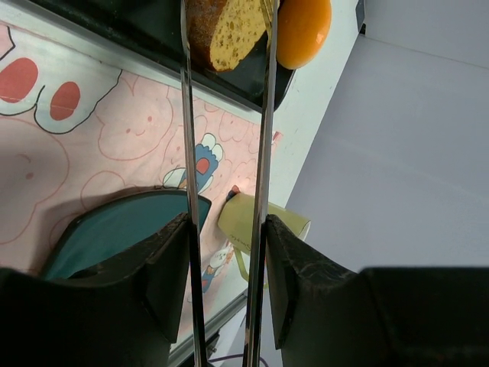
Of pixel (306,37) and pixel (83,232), pixel (306,37) is higher.
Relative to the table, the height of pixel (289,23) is 0.02 m.
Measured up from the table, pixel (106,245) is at 0.02 m.
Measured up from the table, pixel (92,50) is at 0.00 m.
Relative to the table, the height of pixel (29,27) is 0.00 m.
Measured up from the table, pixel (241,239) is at 0.04 m.
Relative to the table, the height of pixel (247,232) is 0.05 m.
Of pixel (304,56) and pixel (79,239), pixel (79,239) is lower.
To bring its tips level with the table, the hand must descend 0.11 m.
